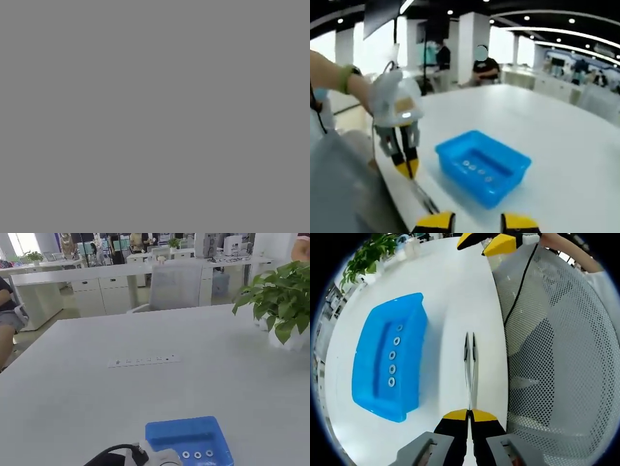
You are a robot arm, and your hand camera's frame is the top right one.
does the camera sit more than 8 feet from point (412, 44)
Yes or no?
Yes
What's the distance to point (530, 45) from the camera position?
17.3 feet
Say the depth of point (445, 228).
0.2 feet
camera to point (498, 19) distance pls
12.4 feet
In this picture, how far from the camera is the container at pixel (484, 166)?
1.0 feet
What's the camera depth reading for point (410, 39)?
11.9 feet
Range to point (428, 59)?
6.1 feet
From where this photo was taken, how far away is point (528, 20)?
12.0 feet
